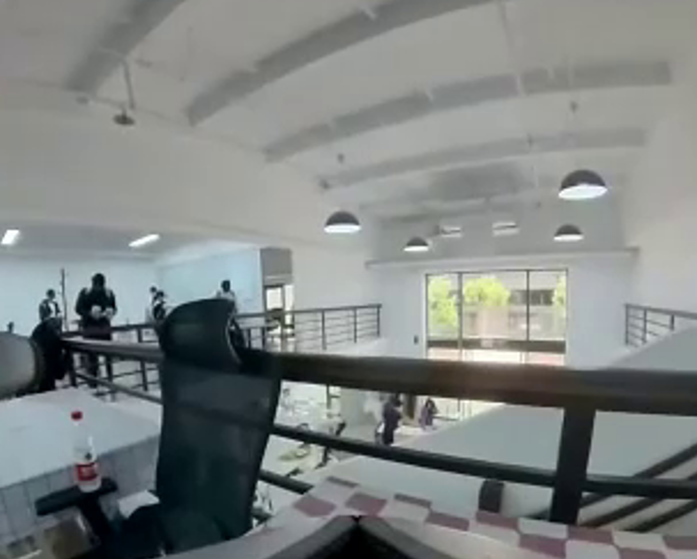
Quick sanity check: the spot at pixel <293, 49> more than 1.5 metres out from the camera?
yes

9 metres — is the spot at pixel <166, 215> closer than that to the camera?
yes

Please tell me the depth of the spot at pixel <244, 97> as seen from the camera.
approximately 3.8 metres

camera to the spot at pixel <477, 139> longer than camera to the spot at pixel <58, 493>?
yes

